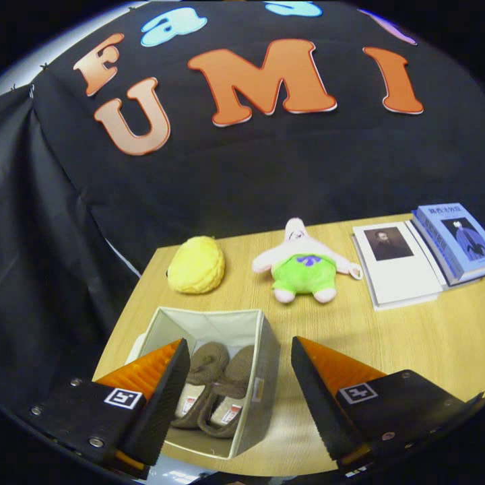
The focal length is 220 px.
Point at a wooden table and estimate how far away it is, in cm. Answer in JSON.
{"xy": [407, 337], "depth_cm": 30.8}
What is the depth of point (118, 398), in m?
0.061
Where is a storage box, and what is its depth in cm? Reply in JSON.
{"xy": [259, 377], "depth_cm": 23.5}
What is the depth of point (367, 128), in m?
0.452
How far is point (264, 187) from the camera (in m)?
0.671
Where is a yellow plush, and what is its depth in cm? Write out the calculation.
Position in the image: (197, 265)
Opposite edges: (168, 265), (225, 265)
Apparent span = 225 - 168 = 57 px
Actual span ≈ 14.3 cm
Distance from the camera = focal length × actual span / apparent span = 220 × 14.3 / 57 = 55.2 cm
